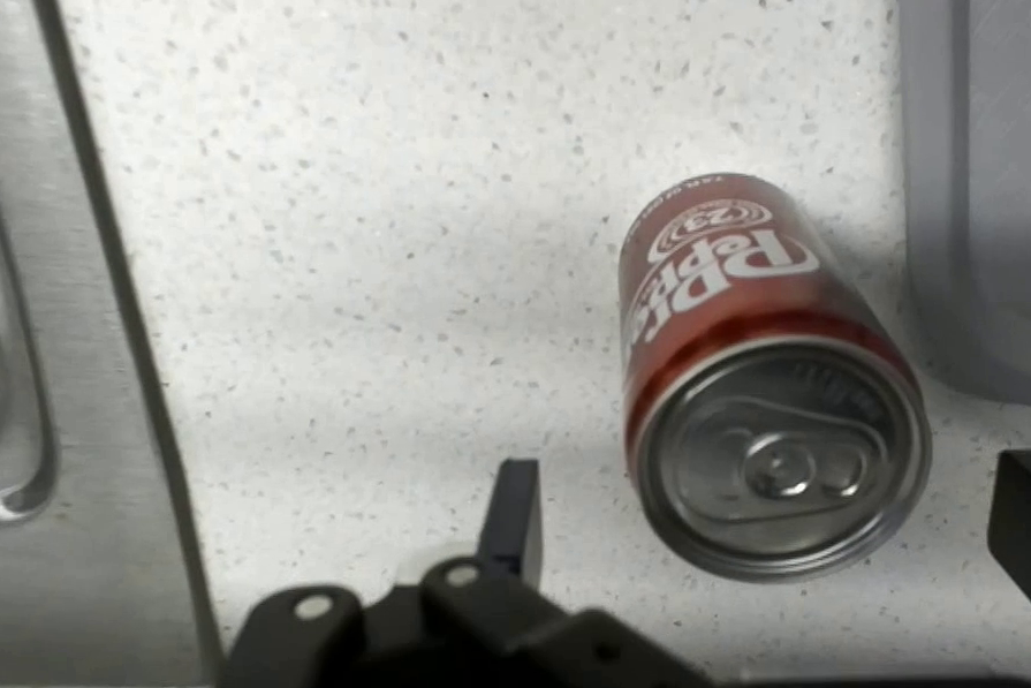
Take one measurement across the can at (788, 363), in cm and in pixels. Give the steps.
Actual span: about 4.9 cm
Opposite edges: (625, 428), (881, 327)
Span in the image = sqrt((881 - 625)^2 + (428 - 327)^2) = 275 px
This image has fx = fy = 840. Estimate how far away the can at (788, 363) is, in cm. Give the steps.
Depth = focal length * actual span / span in the image = 840 * 4.9 / 275 = 15.0 cm
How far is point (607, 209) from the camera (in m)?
0.236
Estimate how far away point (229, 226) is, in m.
0.239
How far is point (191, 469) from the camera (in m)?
0.280
